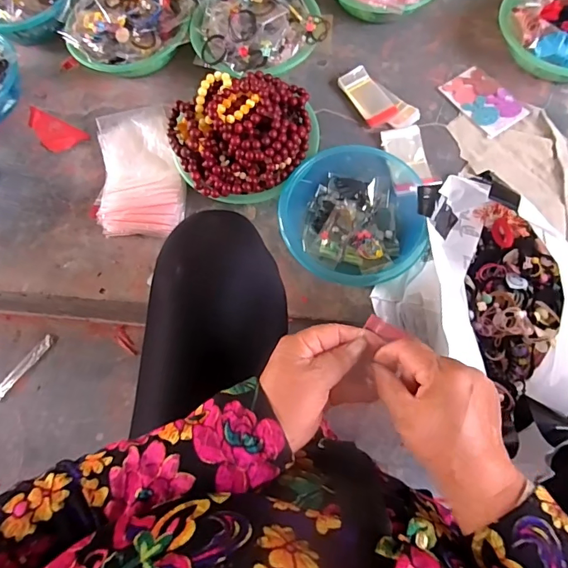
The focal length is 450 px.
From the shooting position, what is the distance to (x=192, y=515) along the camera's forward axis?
27.0cm

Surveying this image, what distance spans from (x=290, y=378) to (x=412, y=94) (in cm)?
67.6

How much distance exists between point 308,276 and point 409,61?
0.476 metres

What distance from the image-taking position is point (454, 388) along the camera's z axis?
1.030ft

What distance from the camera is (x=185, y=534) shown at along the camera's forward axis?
25.7 cm

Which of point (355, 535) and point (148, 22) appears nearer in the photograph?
point (355, 535)

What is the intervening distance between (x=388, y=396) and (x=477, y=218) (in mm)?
372

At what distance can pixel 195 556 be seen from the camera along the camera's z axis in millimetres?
243

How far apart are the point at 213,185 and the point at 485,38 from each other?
2.067ft

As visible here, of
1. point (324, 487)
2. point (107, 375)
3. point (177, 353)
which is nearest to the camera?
point (324, 487)

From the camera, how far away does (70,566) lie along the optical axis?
253mm

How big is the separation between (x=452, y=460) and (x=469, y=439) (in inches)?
0.70

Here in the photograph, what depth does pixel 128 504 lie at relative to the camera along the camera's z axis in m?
0.312

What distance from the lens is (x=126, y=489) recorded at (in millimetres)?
316

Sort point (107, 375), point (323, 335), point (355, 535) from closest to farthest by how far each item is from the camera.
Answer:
point (355, 535), point (323, 335), point (107, 375)

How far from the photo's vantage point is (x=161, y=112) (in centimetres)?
77.2

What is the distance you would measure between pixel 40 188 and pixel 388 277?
630 millimetres

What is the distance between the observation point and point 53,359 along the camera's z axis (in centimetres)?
89.4

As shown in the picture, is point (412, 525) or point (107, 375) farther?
point (107, 375)

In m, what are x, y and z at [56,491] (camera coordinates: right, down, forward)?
(-0.157, 0.141, 0.319)

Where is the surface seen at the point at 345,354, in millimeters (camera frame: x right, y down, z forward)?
(50, 55, 371)

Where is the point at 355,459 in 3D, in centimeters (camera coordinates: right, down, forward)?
(6.2, 15.0, 40.9)

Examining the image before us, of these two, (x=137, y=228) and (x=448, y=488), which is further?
(x=137, y=228)
